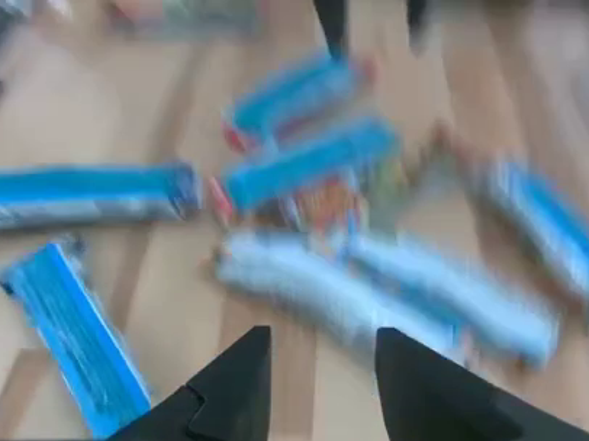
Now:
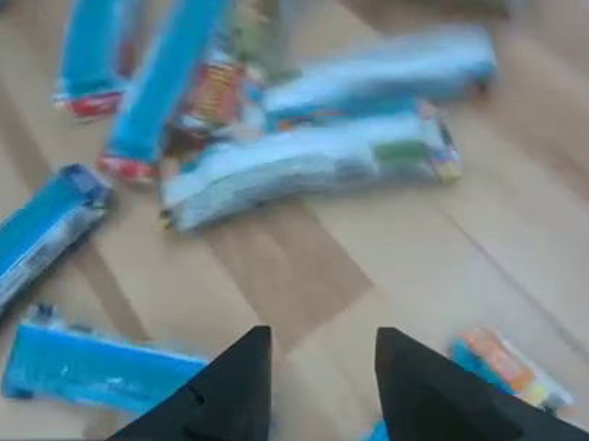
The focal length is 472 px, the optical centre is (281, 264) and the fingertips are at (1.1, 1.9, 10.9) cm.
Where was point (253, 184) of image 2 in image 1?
[290, 286]
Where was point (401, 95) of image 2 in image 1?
[453, 313]
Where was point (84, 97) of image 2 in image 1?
[238, 132]
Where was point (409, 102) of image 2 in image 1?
[456, 323]
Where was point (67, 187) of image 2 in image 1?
[173, 180]
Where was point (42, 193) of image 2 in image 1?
[154, 170]
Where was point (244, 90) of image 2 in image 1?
[346, 217]
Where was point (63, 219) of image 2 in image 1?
[147, 197]
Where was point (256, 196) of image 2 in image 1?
[285, 296]
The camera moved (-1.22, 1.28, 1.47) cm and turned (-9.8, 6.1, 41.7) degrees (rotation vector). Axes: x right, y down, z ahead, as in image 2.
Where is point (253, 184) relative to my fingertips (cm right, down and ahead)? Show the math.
Same point in image 1: (290, 286)
Lens distortion: small
With the camera's turn undone = (290, 286) rotated by (9.8, -6.1, -41.7) degrees = (228, 218)
Shift in y = 218 − 184 = 34 px
Pixels from centre = 218 − 264 = -46 px
Depth = (focal length × move down − pixels from centre × move ahead) / shift = (472 × 1.28 − (-46) × 1.47) / 34 = (604.16 − (-67.62)) / 34 = 671.78 / 34 = 19.8 cm
Right of the camera = (x − centre x) × depth / focal length = (253 − 281) × 19.8 / 472 = -1.2 cm
Down from the camera = (y − centre y) × depth / focal length = (184 − 264) × 19.8 / 472 = -3.4 cm
Offset = (right, down, depth) − fingertips = (-1.2, -3.4, 19.8) − (1.1, 1.9, 10.9) = (-2.3, -5.3, 8.9) cm
Would closing now pinch that exact spot? no
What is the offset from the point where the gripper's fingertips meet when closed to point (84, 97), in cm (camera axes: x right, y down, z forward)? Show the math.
Same point in image 1: (238, 132)
Lens distortion: small
With the camera's turn undone = (238, 132) rotated by (9.8, -6.1, -41.7) degrees = (74, 130)
Shift in y = 130 − 97 = 33 px
Pixels from centre = 130 − 264 = -134 px
Depth = (focal length × move down − pixels from centre × move ahead) / shift = (472 × 1.28 − (-134) × 1.47) / 33 = (604.16 − (-196.98)) / 33 = 801.14 / 33 = 24.3 cm
Right of the camera = (x − centre x) × depth / focal length = (84 − 281) × 24.3 / 472 = -10.1 cm
Down from the camera = (y − centre y) × depth / focal length = (97 − 264) × 24.3 / 472 = -8.6 cm
Offset = (right, down, depth) − fingertips = (-10.1, -8.6, 24.3) − (1.1, 1.9, 10.9) = (-11.2, -10.5, 13.4) cm
Would closing now pinch that exact spot? no
